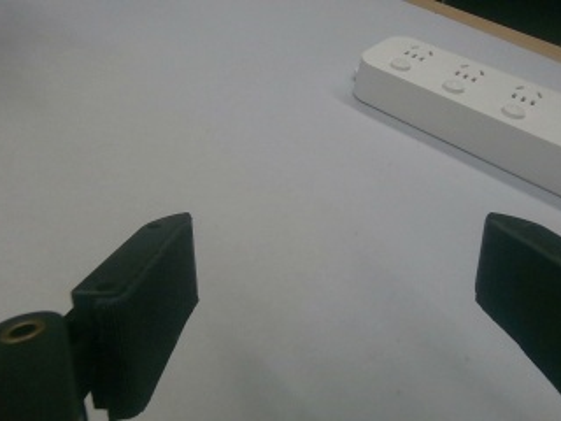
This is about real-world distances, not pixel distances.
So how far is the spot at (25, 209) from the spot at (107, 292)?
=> 17.6 centimeters
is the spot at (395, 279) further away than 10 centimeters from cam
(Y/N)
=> Y
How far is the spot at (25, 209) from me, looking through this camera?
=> 20.5 centimeters
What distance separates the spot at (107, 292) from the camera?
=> 6.5 centimeters
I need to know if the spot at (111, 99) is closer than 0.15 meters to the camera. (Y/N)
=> N
